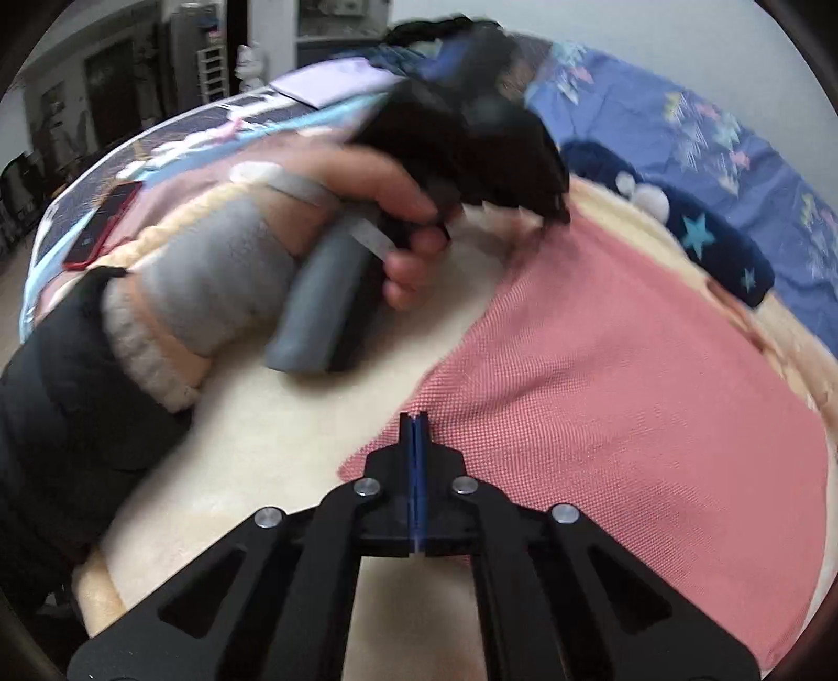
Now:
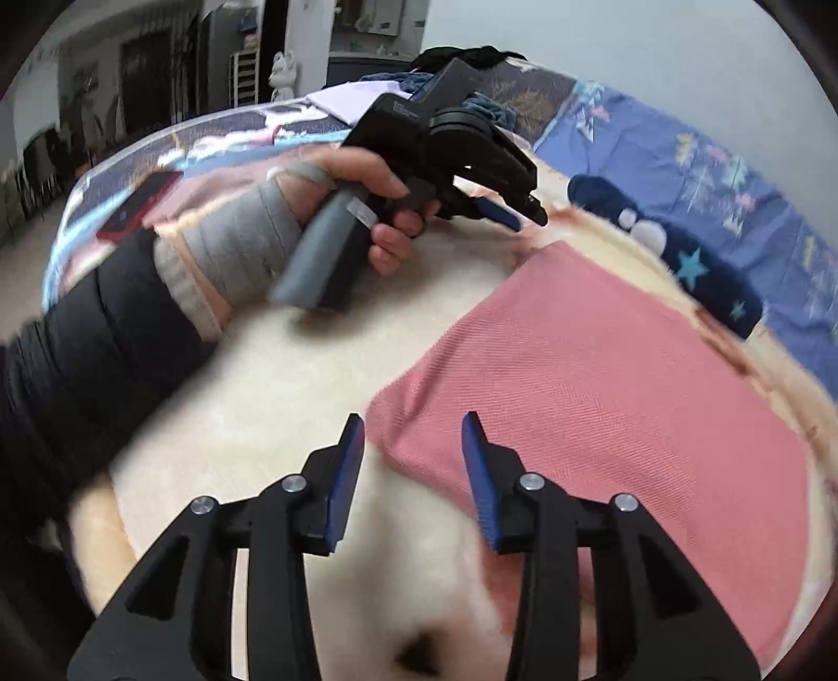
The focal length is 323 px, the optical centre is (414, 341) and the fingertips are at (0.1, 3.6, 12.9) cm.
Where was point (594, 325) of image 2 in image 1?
[610, 320]
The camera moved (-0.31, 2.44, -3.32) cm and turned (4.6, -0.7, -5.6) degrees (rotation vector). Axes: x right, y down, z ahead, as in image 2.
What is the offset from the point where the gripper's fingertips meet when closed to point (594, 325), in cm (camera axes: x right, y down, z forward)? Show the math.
In image 1: (610, 320)
Lens distortion: noticeable, but triangulation still works here
Without the rotation = (610, 320) rotated by (-4.6, 0.7, 5.6) degrees = (615, 365)
Disparity in y = 365 - 325 = 40 px
Pixels from centre = 365 - 341 = 24 px
Depth = (focal length × move down - pixels from centre × move ahead) / disparity = (323 × 2.44 - 24 × (-3.32)) / 40 = (788.12 - (-79.68)) / 40 = 867.8 / 40 = 21.7 cm
Right of the camera ≈ 13.6 cm
Down from the camera ≈ -1.2 cm
Offset = (right, down, depth) - fingertips = (13.6, -1.2, 21.7) - (0.1, 3.6, 12.9) = (13.5, -4.8, 8.8) cm
Between the fingers? no
